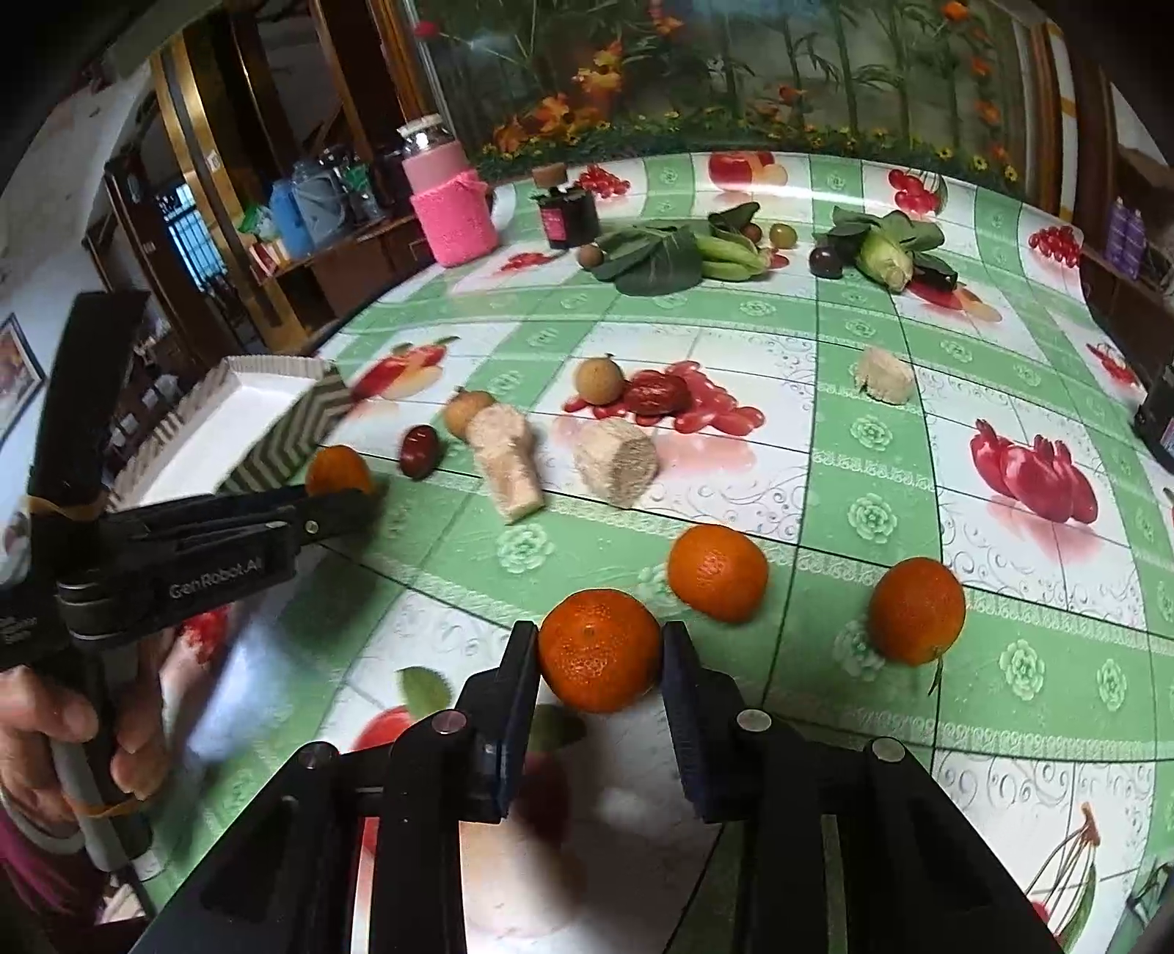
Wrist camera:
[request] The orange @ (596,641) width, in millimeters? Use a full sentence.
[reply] A gripper closing on the orange @ (596,641) needs an opening of about 31mm.
